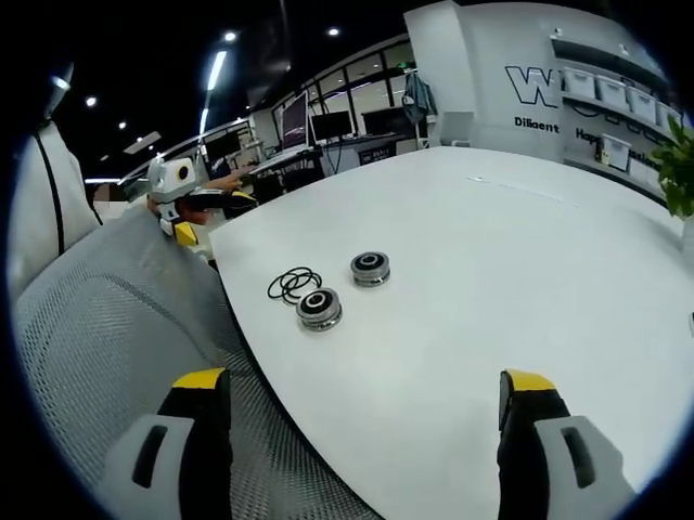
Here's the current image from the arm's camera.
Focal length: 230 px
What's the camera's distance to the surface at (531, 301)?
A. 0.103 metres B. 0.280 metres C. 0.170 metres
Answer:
C
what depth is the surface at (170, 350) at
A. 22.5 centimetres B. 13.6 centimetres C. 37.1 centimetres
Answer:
B
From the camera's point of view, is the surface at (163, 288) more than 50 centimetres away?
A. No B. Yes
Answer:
A
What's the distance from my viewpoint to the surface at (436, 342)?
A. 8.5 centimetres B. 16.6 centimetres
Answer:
B
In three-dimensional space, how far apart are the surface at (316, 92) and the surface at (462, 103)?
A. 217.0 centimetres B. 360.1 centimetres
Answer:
B
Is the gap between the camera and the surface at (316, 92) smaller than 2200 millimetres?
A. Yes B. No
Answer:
B
